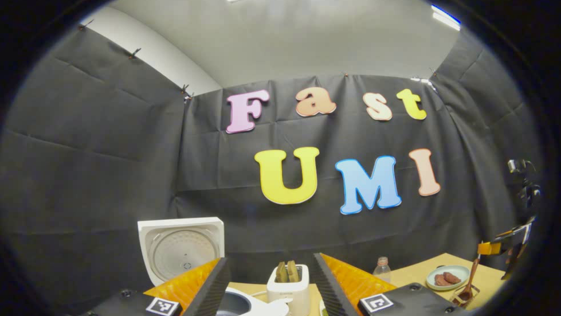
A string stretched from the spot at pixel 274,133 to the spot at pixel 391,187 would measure 29 inches.
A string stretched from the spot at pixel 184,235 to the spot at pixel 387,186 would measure 36 inches.
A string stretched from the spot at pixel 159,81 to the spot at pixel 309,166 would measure 49 inches.
